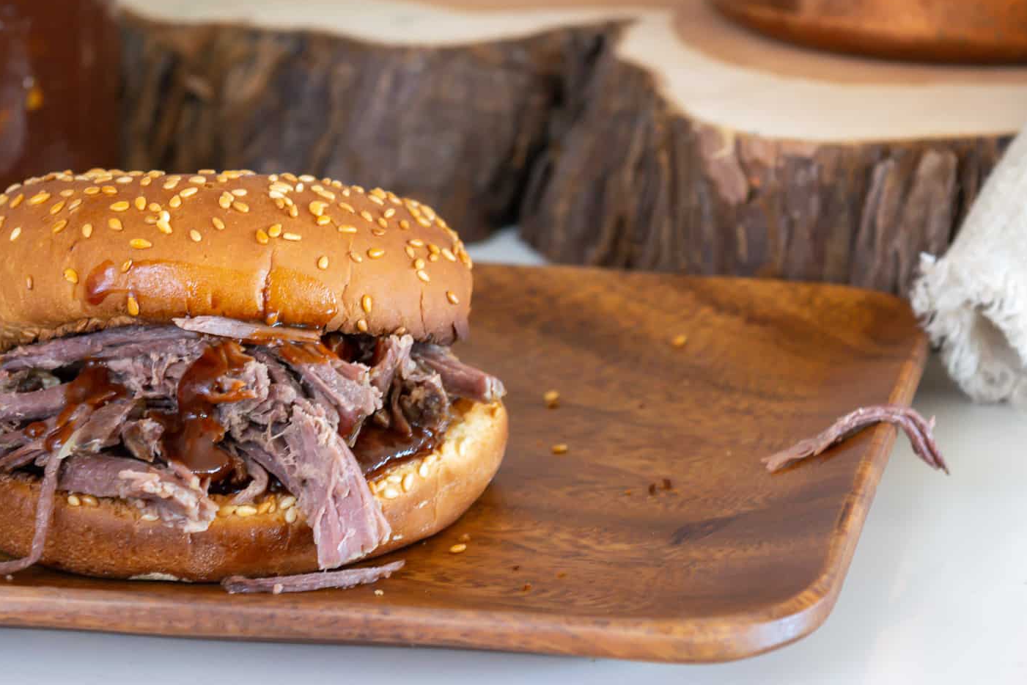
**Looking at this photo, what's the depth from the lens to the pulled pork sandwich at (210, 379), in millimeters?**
430 mm

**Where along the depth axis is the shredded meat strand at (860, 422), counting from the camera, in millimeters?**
472 mm

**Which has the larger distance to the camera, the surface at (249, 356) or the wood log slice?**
the wood log slice

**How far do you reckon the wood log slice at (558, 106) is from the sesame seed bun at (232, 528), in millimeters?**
280 mm

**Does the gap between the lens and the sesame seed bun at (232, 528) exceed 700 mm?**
no

